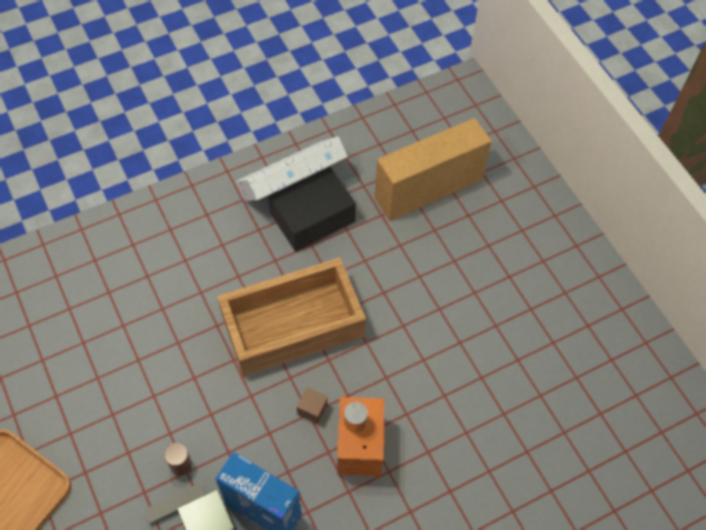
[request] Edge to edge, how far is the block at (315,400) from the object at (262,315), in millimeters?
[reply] around 46 millimetres
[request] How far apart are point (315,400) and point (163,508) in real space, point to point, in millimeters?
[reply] around 193 millimetres
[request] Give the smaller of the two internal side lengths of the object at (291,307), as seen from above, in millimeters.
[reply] around 65 millimetres
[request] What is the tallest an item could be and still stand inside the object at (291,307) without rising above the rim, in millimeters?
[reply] around 36 millimetres
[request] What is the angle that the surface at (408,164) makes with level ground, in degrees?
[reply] around 0°
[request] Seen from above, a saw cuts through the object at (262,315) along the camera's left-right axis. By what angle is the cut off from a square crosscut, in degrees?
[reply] around 67°
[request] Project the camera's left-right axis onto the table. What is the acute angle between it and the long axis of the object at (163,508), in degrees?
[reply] around 27°
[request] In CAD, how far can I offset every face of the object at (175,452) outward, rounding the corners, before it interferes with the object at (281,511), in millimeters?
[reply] around 53 millimetres
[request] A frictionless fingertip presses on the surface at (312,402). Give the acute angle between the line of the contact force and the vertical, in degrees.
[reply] around 0°
